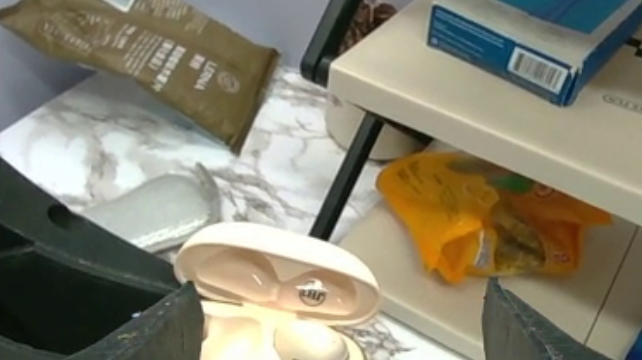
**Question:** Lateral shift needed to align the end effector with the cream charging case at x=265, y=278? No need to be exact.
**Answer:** 2 cm to the left

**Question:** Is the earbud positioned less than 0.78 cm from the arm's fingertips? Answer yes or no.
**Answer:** no

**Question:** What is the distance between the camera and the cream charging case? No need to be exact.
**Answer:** approx. 17 cm

